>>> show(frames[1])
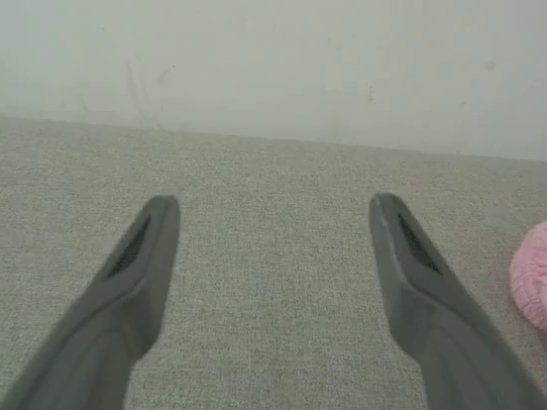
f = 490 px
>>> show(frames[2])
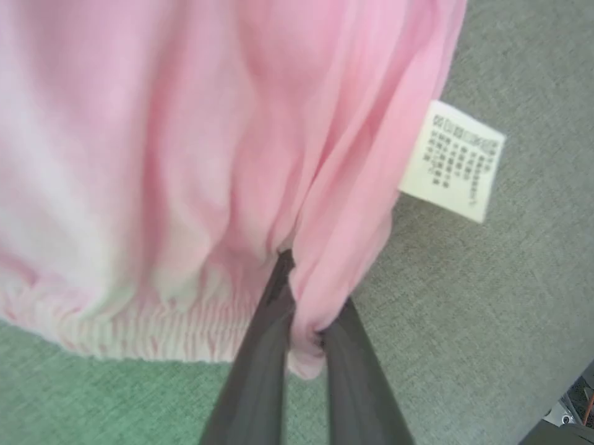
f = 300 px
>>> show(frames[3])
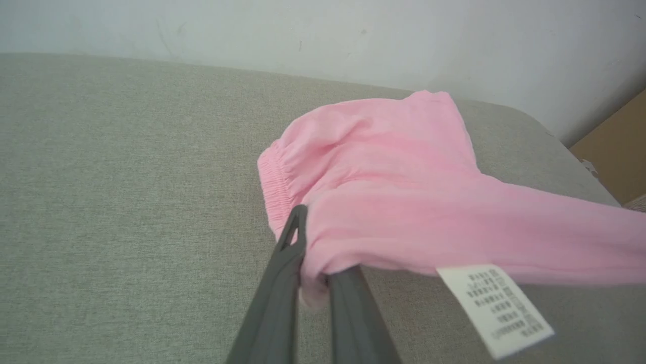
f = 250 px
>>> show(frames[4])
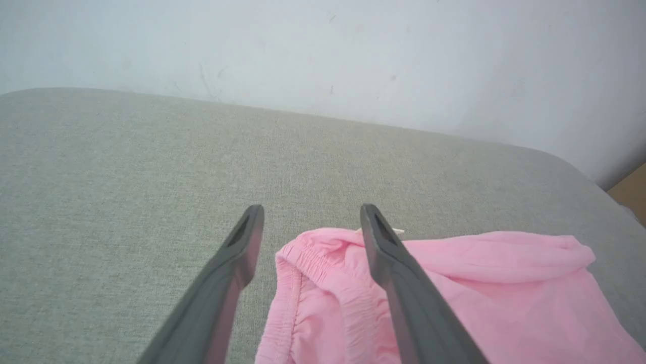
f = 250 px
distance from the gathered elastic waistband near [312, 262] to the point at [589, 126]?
~0.91 metres.
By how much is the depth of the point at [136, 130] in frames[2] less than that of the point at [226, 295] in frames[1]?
0.16 metres.
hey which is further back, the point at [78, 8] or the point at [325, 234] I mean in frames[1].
The point at [78, 8].
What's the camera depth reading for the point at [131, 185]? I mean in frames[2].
~0.08 metres.
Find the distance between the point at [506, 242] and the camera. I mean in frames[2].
~0.10 metres.
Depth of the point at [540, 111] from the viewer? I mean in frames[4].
~0.60 metres.
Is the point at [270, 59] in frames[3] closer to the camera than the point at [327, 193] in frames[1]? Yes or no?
No.
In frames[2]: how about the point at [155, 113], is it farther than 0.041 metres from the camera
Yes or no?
Yes.
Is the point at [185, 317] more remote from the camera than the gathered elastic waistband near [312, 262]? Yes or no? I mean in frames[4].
No.
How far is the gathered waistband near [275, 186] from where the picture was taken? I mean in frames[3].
~0.21 metres.
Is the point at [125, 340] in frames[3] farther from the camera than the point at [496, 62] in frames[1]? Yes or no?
No.
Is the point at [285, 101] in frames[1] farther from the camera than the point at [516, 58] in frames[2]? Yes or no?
Yes.
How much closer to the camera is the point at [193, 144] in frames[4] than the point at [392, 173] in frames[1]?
0.08 metres.
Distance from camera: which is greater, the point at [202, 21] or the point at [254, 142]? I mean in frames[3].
The point at [202, 21].
